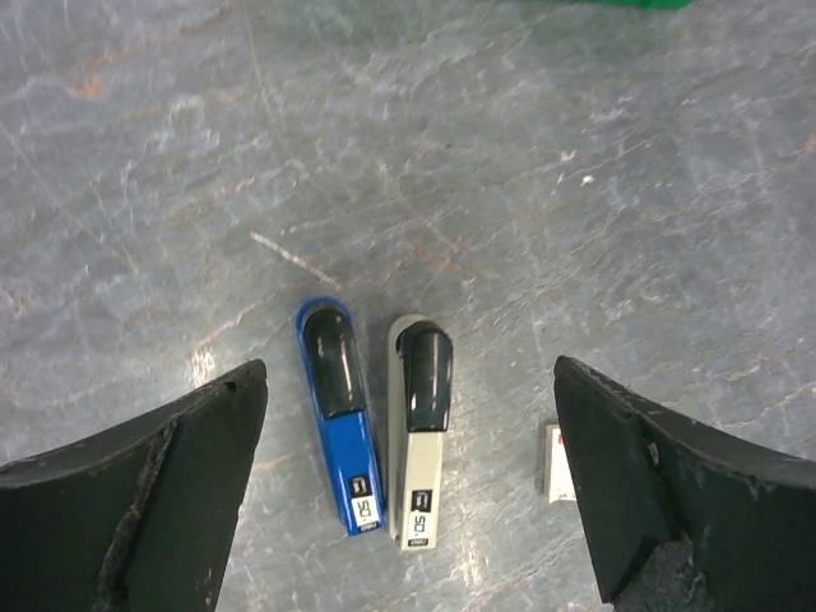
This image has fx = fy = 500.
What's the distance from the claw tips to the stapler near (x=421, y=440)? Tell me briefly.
0.166 meters in a straight line.
